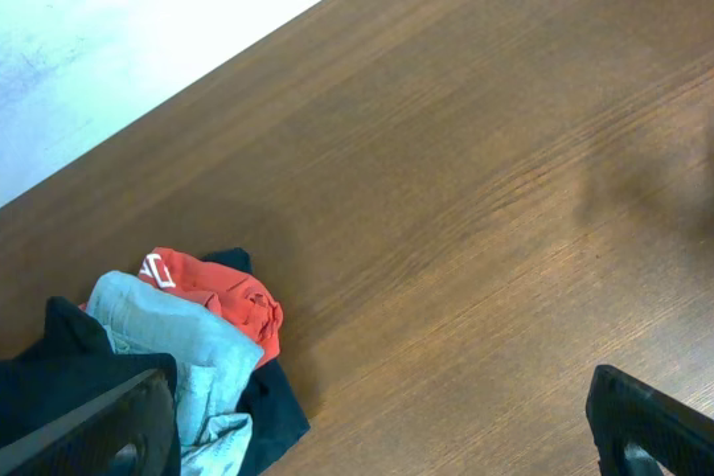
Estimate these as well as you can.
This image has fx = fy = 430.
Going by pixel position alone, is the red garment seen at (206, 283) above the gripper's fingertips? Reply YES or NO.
YES

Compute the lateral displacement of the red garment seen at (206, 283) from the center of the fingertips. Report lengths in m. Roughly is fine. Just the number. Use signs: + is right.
-0.18

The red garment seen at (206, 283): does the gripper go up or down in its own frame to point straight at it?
down

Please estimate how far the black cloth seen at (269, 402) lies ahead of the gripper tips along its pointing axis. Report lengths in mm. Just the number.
215

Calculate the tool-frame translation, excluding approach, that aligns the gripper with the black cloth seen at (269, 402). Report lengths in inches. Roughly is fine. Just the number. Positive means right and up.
(-4, -9)

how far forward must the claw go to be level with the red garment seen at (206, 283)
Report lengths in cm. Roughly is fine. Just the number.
30

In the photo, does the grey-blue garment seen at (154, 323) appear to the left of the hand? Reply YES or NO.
YES

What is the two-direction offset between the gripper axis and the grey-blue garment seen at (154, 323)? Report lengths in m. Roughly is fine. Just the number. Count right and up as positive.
(-0.19, -0.15)

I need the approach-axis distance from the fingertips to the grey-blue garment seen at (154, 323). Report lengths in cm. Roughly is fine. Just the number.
22

